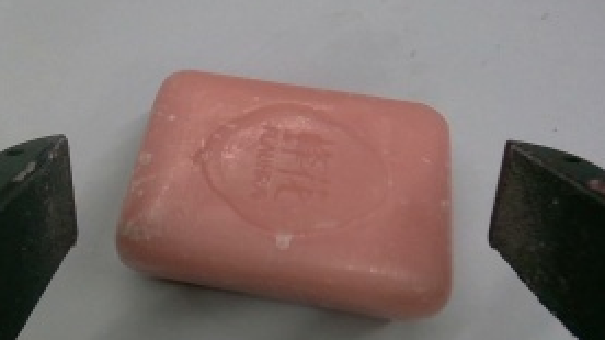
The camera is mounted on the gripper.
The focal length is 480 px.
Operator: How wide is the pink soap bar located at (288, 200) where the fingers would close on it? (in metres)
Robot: 0.072
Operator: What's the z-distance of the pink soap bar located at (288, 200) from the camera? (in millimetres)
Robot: 107
